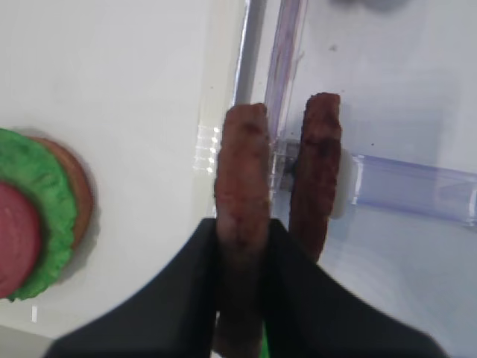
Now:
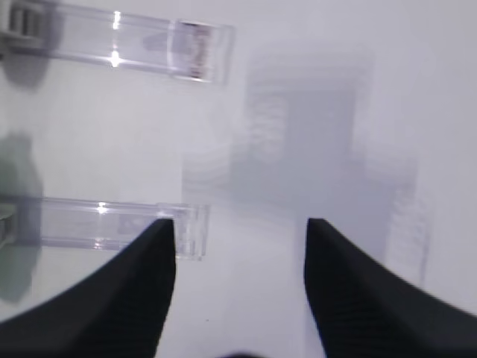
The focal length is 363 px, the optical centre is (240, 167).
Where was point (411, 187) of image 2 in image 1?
out of view
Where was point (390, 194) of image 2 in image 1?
out of view
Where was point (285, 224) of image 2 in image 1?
out of view
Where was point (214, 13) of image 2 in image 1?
out of view
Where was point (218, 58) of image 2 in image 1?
out of view
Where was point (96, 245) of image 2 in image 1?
out of view
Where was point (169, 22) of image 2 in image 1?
out of view
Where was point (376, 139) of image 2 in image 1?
out of view
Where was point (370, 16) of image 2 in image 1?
out of view
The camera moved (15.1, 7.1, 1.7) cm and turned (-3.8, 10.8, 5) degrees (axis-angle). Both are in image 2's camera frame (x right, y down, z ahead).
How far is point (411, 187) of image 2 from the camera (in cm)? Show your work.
Match in image 1: out of view, so can't triangulate
Depth by eye: about 27.3 cm
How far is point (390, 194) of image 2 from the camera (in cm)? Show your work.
Match in image 1: out of view, so can't triangulate
Depth by eye: about 27.2 cm
